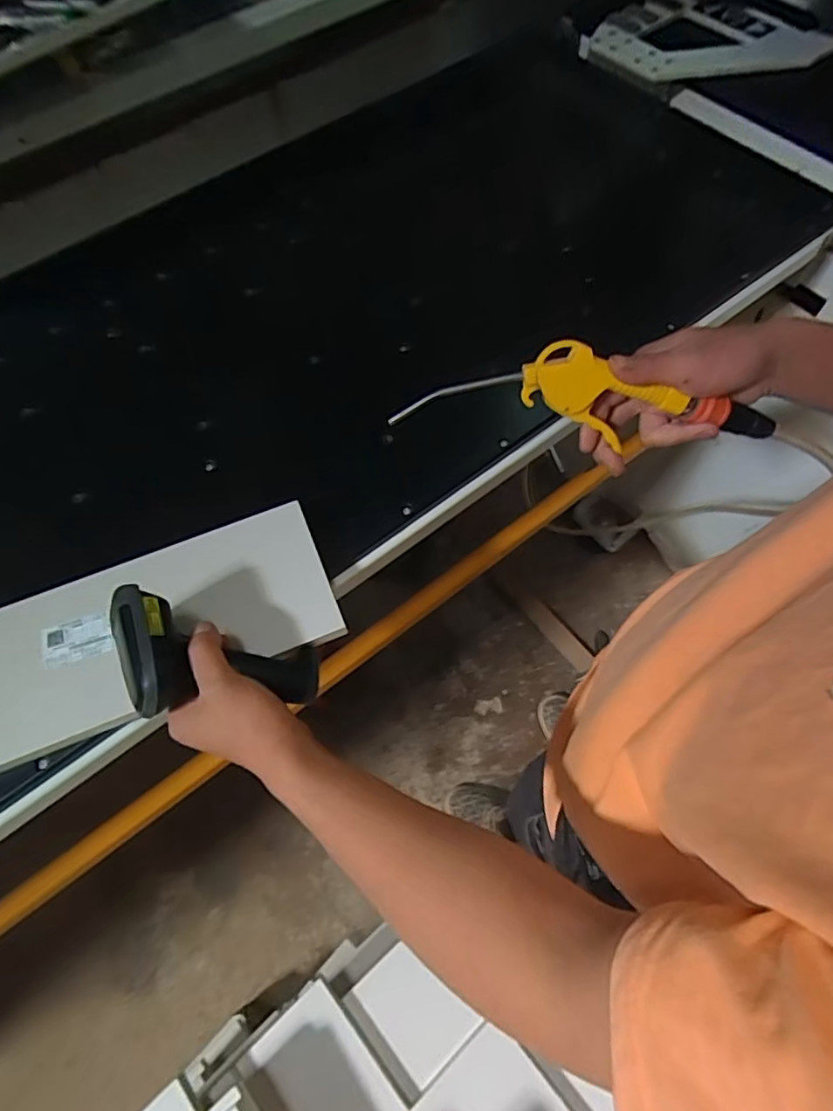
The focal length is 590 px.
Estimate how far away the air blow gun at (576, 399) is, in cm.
44.3
